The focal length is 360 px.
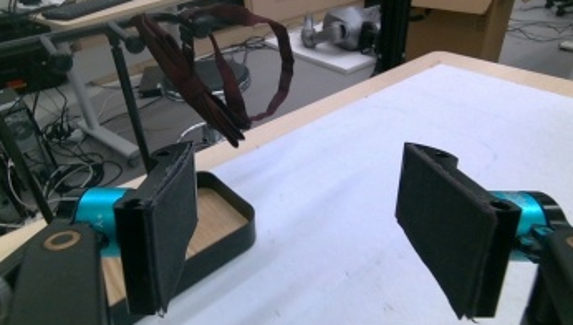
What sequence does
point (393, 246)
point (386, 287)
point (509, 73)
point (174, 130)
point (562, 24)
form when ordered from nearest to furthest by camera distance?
point (386, 287) → point (393, 246) → point (509, 73) → point (174, 130) → point (562, 24)

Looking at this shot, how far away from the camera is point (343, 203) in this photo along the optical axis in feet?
1.194

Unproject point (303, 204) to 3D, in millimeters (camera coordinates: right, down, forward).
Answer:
(17, 42, 365)

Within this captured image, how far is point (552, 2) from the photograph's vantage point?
10.151ft

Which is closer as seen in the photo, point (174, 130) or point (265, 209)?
point (265, 209)

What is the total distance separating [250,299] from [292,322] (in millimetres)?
37

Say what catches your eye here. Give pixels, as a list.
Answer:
- black stand (121, 92)
- tray (232, 226)

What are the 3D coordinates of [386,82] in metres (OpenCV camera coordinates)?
(0.173, -0.140, 0.633)

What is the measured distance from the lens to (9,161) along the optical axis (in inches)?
48.41

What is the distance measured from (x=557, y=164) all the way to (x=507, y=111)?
0.121 meters

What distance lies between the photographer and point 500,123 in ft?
1.550

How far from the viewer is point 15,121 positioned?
129.7 cm

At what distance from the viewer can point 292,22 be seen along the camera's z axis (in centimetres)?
304.8

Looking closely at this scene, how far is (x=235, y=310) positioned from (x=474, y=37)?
2.013 metres

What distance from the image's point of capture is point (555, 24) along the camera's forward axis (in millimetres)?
2803

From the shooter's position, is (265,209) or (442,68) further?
(442,68)

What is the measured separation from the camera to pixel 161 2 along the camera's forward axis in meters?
1.300

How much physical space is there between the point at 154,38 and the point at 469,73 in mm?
543
